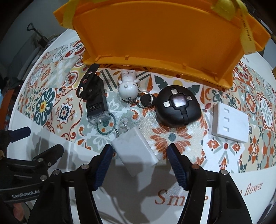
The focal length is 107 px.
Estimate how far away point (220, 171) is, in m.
0.061
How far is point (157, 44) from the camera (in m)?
0.120
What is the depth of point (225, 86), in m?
0.128
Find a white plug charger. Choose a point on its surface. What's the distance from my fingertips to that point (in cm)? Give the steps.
Where the fingertips would meet: at (140, 148), depth ~ 12.9 cm
White plug charger: at (135, 151), depth ~ 10.8 cm
Ahead = object depth - fingertip depth = 10.8 - 12.9 = -2.1 cm
Right of the fingertips ~ -0.6 cm
Down from the fingertips ~ -0.2 cm
Distance = sqrt(ahead**2 + right**2 + down**2) = sqrt((-2.1)**2 + (-0.6)**2 + (-0.2)**2) = 2.2 cm
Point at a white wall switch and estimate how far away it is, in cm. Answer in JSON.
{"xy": [230, 122], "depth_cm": 11.1}
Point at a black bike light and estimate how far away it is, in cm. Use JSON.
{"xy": [95, 101], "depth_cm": 13.2}
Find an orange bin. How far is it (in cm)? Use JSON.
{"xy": [160, 38], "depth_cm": 10.6}
